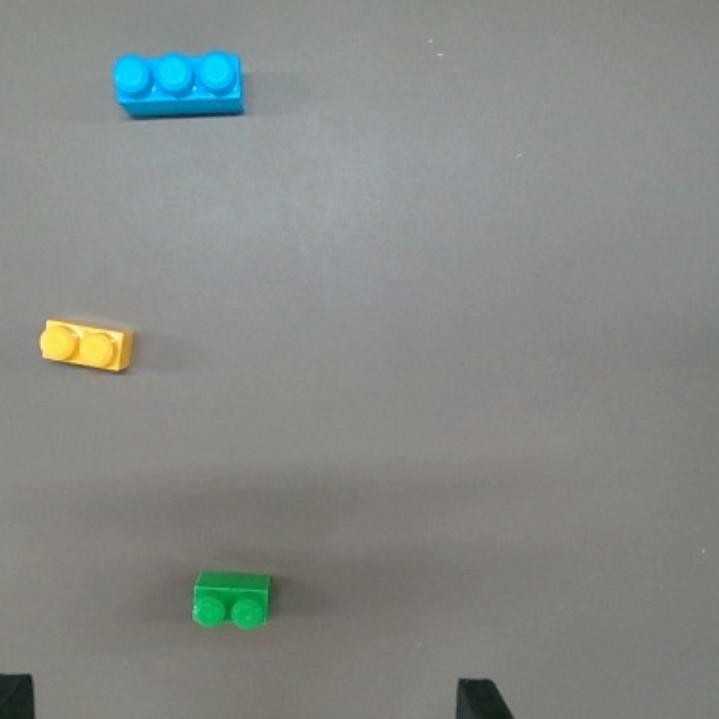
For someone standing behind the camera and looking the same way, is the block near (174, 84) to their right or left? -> Left.
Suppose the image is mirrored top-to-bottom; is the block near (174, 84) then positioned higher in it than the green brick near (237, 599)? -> No.
